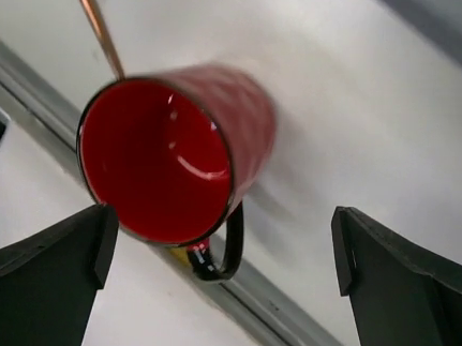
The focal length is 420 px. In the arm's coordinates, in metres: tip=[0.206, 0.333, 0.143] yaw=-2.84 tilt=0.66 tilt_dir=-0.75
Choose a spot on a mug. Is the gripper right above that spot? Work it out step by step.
Mug: at (176, 153)
Spot straight below the gripper: (304, 135)
Offset right in the image ≈ -0.086 m
Offset up in the image ≈ -0.018 m
Image right, in the arm's axes = (cos(yaw), sin(yaw)) = (cos(-2.84), sin(-2.84)) = (-0.955, -0.297)
Image up, in the arm's axes = (-sin(yaw), cos(yaw)) = (0.297, -0.955)
Move = offset right × image right + offset up × image up = -0.086 × (-0.955, -0.297) + (-0.018) × (0.297, -0.955) = (0.077, 0.043) m
Target = tip + move = (0.206, 0.333) + (0.077, 0.043) = (0.283, 0.376) m
Length of the move = √(0.077² + 0.043²) = 0.088 m
Lined up (within 0.02 m)? 0.088 ≥ 0.02, so no
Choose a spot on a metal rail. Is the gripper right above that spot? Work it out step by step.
Metal rail: at (295, 336)
Spot straight below the gripper: (304, 135)
Offset right in the image ≈ -0.002 m
Offset up in the image ≈ -0.158 m
Image right, in the arm's axes = (cos(yaw), sin(yaw)) = (cos(-2.84), sin(-2.84)) = (-0.955, -0.297)
Image up, in the arm's axes = (-sin(yaw), cos(yaw)) = (0.297, -0.955)
Move = offset right × image right + offset up × image up = -0.002 × (-0.955, -0.297) + (-0.158) × (0.297, -0.955) = (-0.045, 0.151) m
Target = tip + move = (0.206, 0.333) + (-0.045, 0.151) = (0.161, 0.484) m
Length of the move = √((-0.045)² + 0.151²) = 0.158 m
Lined up (within 0.02 m)? 0.158 ≥ 0.02, so no
